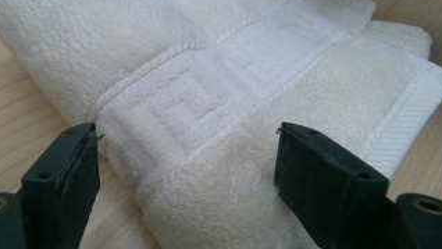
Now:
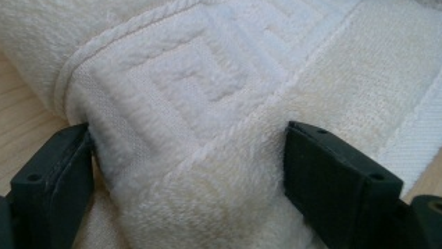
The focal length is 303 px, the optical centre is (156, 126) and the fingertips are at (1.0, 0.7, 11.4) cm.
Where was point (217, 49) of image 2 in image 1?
[201, 78]
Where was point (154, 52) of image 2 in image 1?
[152, 91]
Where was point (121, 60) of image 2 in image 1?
[129, 101]
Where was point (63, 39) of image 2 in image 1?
[90, 90]
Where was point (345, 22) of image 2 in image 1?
[312, 63]
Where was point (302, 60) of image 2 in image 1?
[276, 88]
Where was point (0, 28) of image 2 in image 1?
[49, 85]
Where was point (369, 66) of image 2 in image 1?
[335, 93]
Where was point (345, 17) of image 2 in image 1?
[313, 59]
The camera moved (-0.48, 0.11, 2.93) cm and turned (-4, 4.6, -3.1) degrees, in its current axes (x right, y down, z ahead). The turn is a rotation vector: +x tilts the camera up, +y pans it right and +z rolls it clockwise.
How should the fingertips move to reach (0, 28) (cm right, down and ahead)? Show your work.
Same point in image 1: (49, 85)
Lens distortion: small
Corrected for the turn = (49, 85) rotated by (4, -4.6, 3.1) degrees = (22, 55)
Disparity in y = 55 - 28 = 27 px
Pixels from centre = 55 - 126 = -71 px
Depth = (focal length × move down - pixels from centre × move ahead) / disparity = (303 × 0.11 - (-71) × 2.93) / 27 = (33.33 - (-208.03)) / 27 = 241.36 / 27 = 8.9 cm
Right of the camera = (x - centre x) × depth / focal length = (0 - 156) × 8.9 / 303 = -4.6 cm
Down from the camera = (y - centre y) × depth / focal length = (28 - 126) × 8.9 / 303 = -2.9 cm
From the fingertips = (right, down, depth) - fingertips = (-4.6, -2.9, 8.9) - (1.0, 0.7, 11.4) = (-5.6, -3.6, -2.5) cm
Would closing now pinch that exact spot? no
